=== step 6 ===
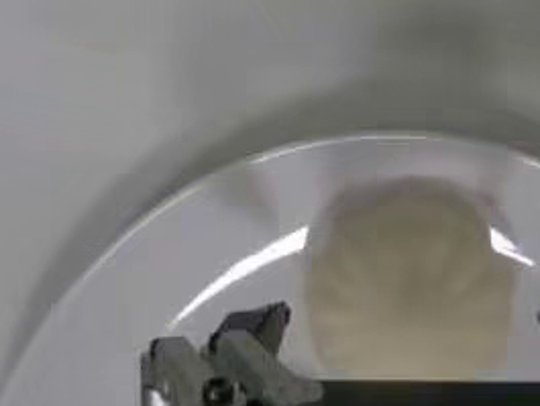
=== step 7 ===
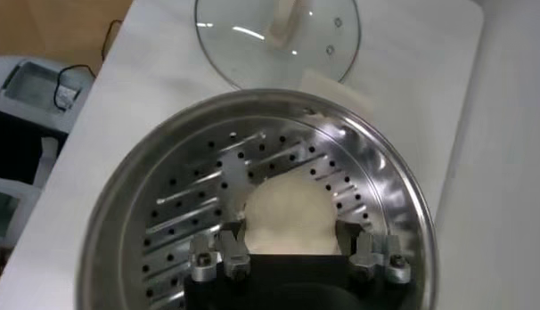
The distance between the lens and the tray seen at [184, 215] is 30 centimetres.
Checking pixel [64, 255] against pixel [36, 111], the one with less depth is pixel [64, 255].
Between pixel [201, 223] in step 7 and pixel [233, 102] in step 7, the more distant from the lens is pixel [201, 223] in step 7.
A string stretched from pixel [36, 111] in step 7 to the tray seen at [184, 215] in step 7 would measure 87 centimetres.
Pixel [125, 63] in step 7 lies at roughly 47 centimetres from the camera.
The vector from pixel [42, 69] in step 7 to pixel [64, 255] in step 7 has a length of 82 centimetres.
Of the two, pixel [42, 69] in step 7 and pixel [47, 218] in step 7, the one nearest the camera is pixel [47, 218] in step 7.
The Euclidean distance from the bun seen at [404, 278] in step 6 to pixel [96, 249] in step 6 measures 12 centimetres.
